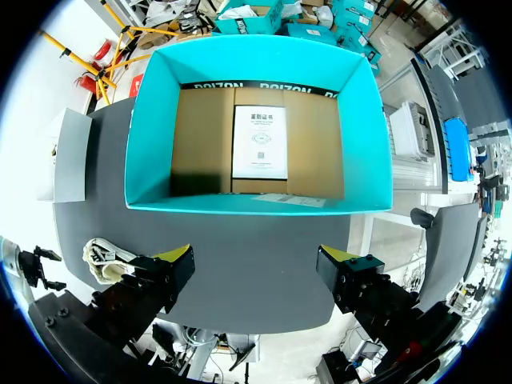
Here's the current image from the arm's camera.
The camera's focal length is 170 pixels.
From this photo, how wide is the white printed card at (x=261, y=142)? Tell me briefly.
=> Around 11.4 cm, I'd say.
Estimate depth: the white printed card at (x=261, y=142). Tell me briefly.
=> Maybe 34.8 cm.
